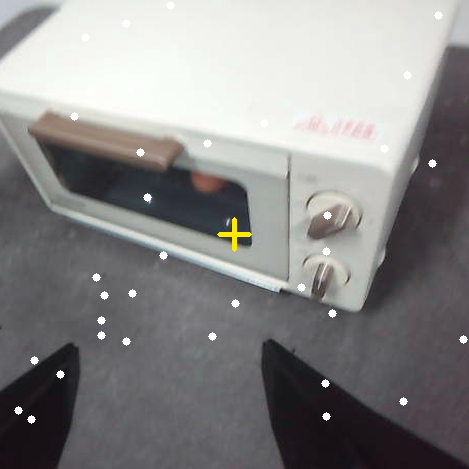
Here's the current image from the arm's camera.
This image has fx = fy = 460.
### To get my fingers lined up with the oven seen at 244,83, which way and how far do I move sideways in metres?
right by 0.05 metres

